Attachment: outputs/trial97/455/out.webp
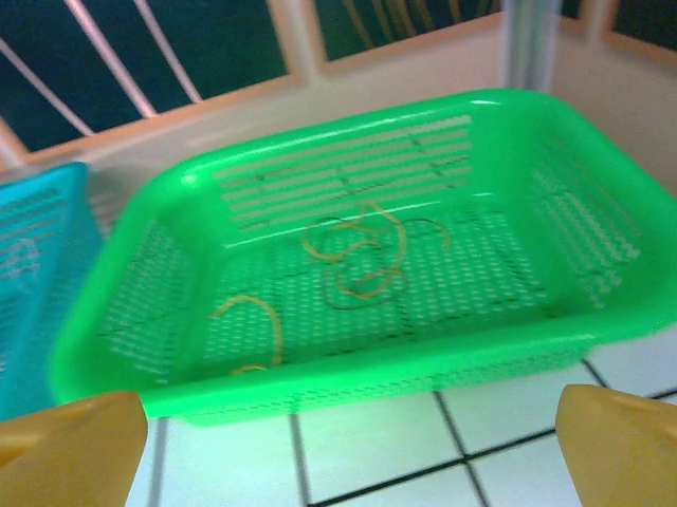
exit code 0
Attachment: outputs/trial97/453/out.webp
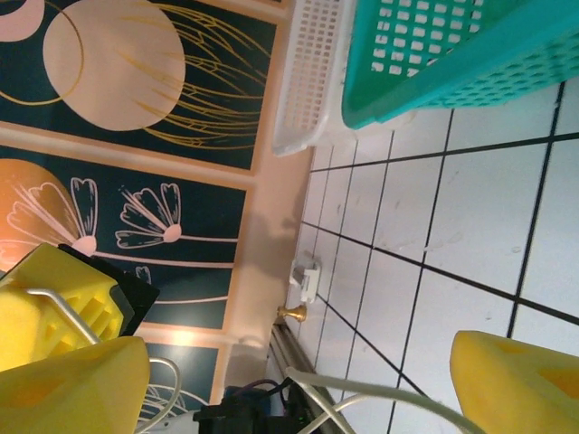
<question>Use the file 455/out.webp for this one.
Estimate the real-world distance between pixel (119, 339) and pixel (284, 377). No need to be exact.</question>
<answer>The distance of pixel (119, 339) from pixel (284, 377) is about 15 cm.</answer>
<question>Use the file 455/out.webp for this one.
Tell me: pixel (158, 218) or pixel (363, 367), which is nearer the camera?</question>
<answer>Checking pixel (158, 218) against pixel (363, 367), the one with less depth is pixel (363, 367).</answer>
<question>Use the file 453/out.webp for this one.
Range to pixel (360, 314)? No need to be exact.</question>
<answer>The distance between the camera and pixel (360, 314) comes out to 41 cm.</answer>
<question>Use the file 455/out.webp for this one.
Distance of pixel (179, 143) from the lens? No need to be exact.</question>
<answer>Measured from the camera, pixel (179, 143) is 49 cm away.</answer>
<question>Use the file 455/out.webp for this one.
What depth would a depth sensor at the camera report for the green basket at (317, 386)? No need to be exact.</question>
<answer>The green basket at (317, 386) sits 20 cm from the camera.</answer>
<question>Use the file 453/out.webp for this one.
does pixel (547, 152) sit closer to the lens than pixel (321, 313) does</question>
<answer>yes</answer>
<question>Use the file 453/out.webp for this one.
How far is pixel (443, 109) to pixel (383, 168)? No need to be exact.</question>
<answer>From pixel (443, 109) to pixel (383, 168) it is 11 cm.</answer>
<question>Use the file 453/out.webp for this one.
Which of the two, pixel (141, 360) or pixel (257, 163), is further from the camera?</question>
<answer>From the camera's viewpoint, the farther of pixel (141, 360) and pixel (257, 163) is pixel (257, 163).</answer>
